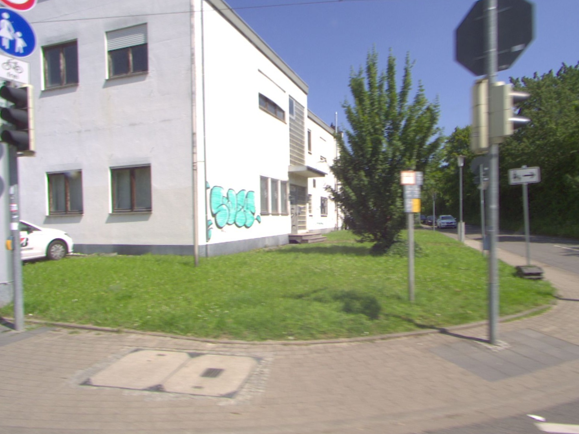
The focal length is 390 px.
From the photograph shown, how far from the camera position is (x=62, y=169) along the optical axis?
13963mm

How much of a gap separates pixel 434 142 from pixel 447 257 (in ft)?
11.4

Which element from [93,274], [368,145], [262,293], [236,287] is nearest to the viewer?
[262,293]

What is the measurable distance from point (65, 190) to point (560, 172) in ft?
104

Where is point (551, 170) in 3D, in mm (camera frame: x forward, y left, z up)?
(31321, -21963, 3717)

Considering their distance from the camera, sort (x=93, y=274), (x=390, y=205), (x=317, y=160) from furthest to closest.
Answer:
(x=317, y=160), (x=390, y=205), (x=93, y=274)

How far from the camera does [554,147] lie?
2838cm

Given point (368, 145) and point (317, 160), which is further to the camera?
point (317, 160)

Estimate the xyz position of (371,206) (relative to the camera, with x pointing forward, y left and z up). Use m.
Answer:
(11.12, -2.38, 0.30)

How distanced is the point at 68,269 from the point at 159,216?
3.90 m

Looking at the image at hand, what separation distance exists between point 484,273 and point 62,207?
14.1 meters

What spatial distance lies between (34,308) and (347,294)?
490 centimetres

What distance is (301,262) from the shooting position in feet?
31.7

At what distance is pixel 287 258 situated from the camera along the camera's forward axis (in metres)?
11.0

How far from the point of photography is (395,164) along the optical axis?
10896 millimetres

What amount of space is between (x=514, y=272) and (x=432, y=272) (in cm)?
222

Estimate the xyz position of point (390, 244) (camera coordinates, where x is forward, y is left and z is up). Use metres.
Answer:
(11.40, -3.04, -0.78)

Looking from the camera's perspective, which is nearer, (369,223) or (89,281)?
(89,281)

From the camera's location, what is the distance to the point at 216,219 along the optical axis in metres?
12.9

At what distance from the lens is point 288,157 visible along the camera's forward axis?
18.7 m

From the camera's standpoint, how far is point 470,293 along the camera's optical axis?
21.2 ft

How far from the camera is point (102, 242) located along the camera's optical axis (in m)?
13.2

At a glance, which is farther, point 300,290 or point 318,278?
point 318,278
